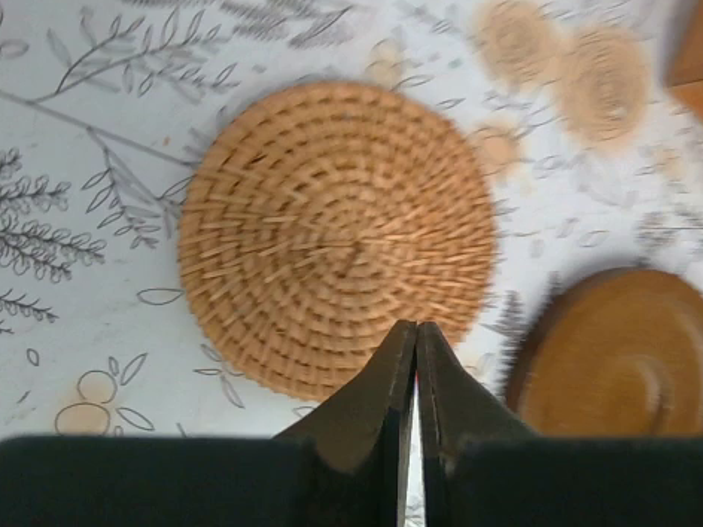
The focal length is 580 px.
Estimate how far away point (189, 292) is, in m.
0.155
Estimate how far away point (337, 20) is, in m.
0.172
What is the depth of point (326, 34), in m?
0.171
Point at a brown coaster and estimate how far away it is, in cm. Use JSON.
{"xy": [627, 358], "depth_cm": 22.3}
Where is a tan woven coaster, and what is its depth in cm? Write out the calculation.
Position in the image: (337, 222)
Edges: (187, 293), (479, 169)
Span in pixels = √((479 − 187)² + (293 − 169)²) = 317 px
Real span ≈ 9.7 cm
Distance from the camera = focal length × real span / span in pixels = 580 × 9.7 / 317 = 17.7 cm
